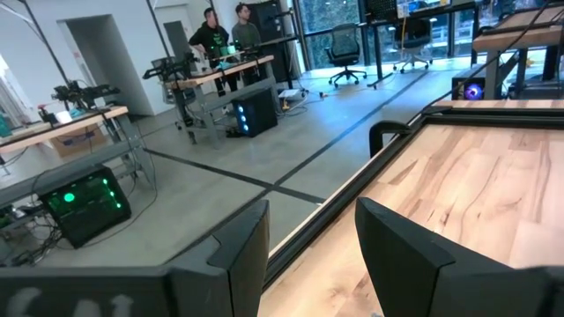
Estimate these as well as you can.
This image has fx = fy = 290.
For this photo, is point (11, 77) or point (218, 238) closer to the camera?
Point (218, 238).
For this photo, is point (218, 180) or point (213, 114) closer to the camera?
Point (218, 180).
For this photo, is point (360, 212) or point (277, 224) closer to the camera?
Point (360, 212).
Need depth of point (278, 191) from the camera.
2.24 m.
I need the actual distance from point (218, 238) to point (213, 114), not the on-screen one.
3.95 m.
